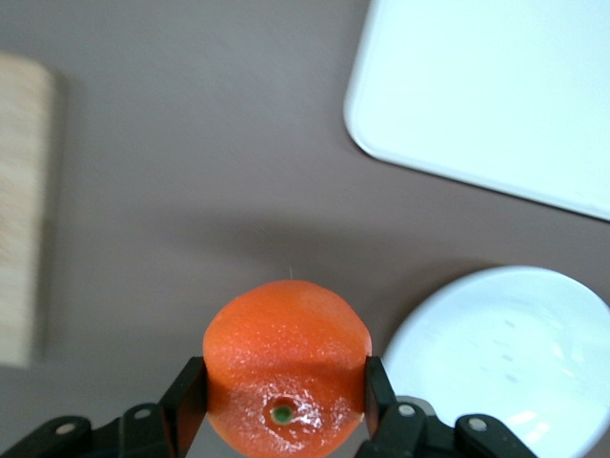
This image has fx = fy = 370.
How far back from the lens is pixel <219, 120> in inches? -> 11.5 inches.
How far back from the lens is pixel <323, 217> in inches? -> 12.4 inches.
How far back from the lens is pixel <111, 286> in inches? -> 12.2 inches.
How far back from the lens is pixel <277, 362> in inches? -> 5.3 inches.
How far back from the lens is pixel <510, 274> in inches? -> 12.3 inches.
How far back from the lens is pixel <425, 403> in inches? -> 13.8 inches.
